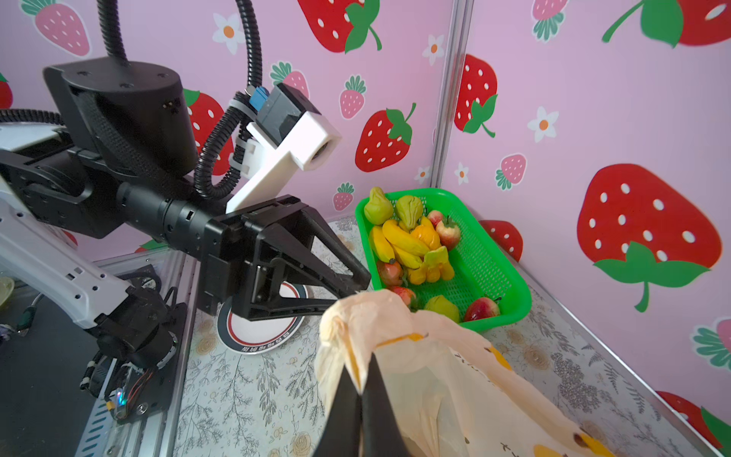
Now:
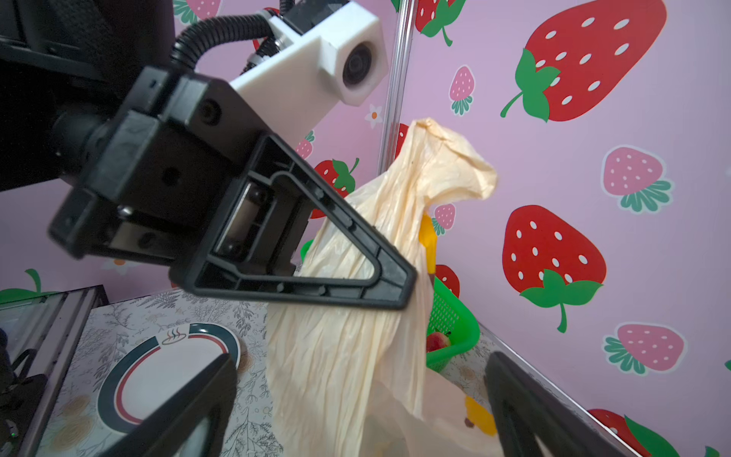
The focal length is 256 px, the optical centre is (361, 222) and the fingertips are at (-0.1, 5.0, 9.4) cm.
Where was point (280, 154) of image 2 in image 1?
[271, 249]
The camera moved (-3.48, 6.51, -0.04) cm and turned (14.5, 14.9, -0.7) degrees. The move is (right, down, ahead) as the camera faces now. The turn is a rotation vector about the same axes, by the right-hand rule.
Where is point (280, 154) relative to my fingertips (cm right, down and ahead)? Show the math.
Match in image 1: (271, 249)
Lens distortion: small
Corrected for the turn = (271, 249) rotated by (-14.5, -14.9, 0.7) degrees = (176, 326)
Disparity in y = 326 − 154 = 172 px
Pixels from centre = 326 − 222 = 104 px
Depth = (focal length × move down − pixels from centre × move ahead) / disparity = (256 × 6.51 − 104 × (-0.04)) / 172 = (1666.56 − (-4.16)) / 172 = 1670.72 / 172 = 9.7 cm
Right of the camera ≈ -3.1 cm
Down from the camera ≈ -2.4 cm
From the fingertips = (right, down, depth) − fingertips = (-3.1, -2.4, 9.7) − (-0.1, 5.0, 9.4) = (-3.0, -7.4, 0.3) cm
Between the fingers? no
